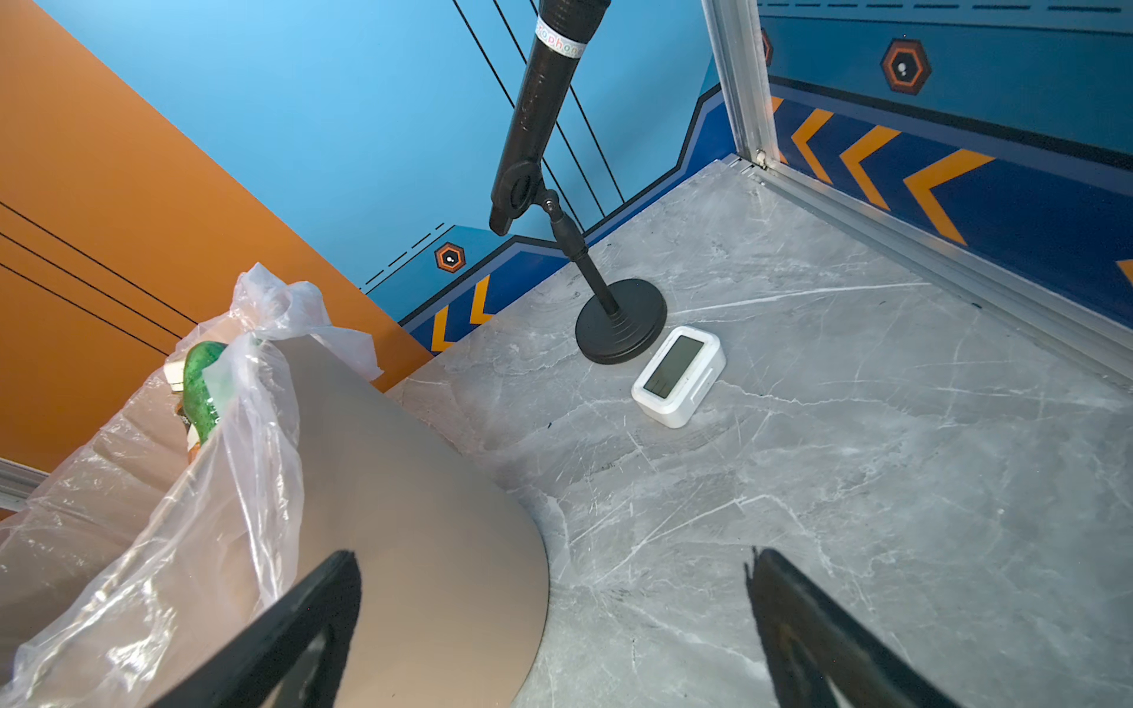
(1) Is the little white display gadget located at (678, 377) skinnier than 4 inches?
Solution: yes
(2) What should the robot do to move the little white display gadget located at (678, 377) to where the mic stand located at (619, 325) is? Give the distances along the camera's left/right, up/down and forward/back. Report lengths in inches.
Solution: left: 2, up: 2, forward: 4
